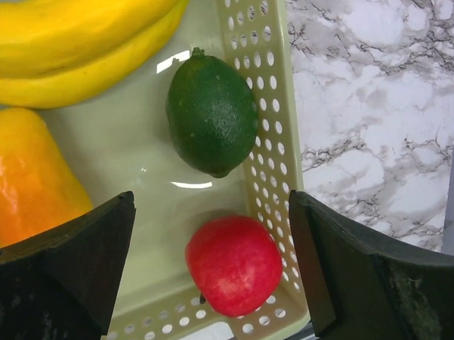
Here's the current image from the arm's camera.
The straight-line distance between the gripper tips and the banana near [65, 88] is 4.5in.
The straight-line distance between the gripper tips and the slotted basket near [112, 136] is 4.6in.
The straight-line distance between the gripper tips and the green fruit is 2.5in.
